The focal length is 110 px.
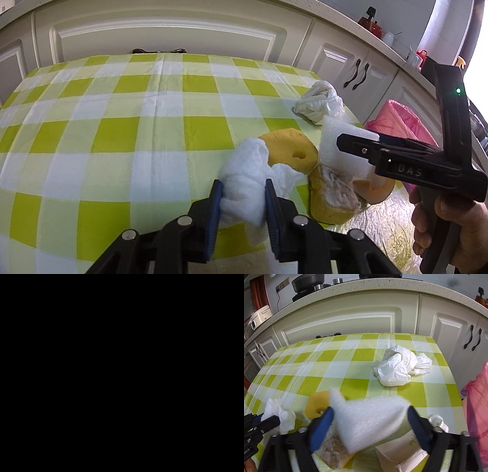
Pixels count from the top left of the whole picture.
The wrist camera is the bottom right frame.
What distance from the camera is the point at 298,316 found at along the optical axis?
36.7 cm

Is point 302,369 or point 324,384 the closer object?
point 324,384

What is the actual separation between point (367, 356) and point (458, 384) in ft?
2.10

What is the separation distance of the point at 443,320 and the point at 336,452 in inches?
19.36

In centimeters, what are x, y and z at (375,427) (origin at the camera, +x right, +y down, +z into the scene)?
(0.9, 5.3, 9.6)

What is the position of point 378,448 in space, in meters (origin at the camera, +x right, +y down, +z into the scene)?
(0.015, 0.101, 0.117)

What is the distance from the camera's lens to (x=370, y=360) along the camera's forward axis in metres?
0.27

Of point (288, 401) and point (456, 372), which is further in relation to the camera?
point (456, 372)

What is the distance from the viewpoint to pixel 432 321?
1.026 feet

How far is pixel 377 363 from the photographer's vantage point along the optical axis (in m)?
0.25

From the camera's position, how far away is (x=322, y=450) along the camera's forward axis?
0.11m

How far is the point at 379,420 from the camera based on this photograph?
0.322 feet

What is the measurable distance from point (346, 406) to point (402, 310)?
0.36 metres

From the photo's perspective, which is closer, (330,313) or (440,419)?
(440,419)

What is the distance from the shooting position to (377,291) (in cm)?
27.5

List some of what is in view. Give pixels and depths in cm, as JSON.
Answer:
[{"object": "crumpled white plastic bag", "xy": [401, 367], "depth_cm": 15.9}, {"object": "white foam sheet", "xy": [368, 420], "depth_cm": 9.5}]

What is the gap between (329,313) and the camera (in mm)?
363

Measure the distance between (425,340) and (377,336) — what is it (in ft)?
0.54
